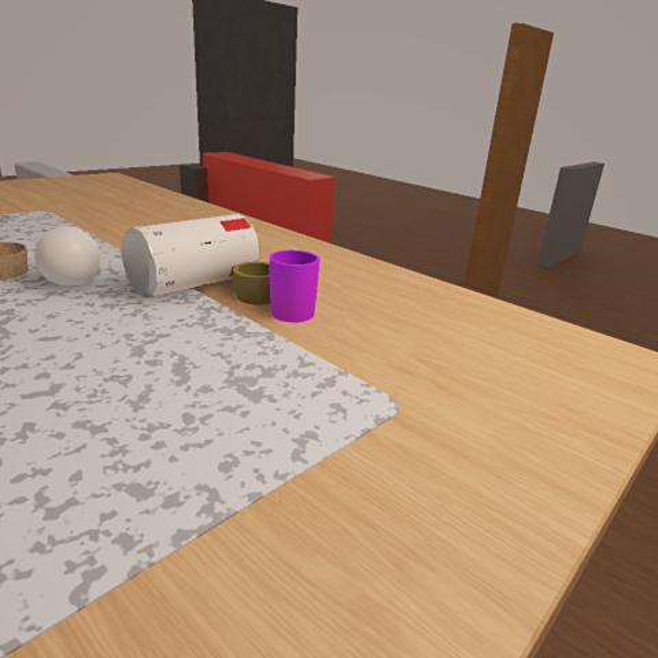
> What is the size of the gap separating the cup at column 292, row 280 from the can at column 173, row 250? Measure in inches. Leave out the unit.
2.3
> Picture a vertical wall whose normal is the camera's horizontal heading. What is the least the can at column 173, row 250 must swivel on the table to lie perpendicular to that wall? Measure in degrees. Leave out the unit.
46
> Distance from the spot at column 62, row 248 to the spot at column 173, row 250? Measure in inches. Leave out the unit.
4.0
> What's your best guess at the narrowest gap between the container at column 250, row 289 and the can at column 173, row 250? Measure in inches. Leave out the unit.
0.2
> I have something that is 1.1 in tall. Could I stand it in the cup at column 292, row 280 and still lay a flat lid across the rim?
Yes
